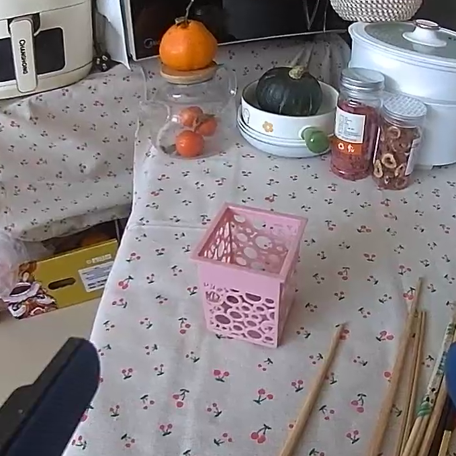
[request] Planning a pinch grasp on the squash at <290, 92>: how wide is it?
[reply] 98mm.
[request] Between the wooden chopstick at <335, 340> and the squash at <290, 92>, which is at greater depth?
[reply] The squash.
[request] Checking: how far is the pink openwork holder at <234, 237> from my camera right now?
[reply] 386mm.
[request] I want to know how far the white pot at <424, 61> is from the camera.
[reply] 476mm.
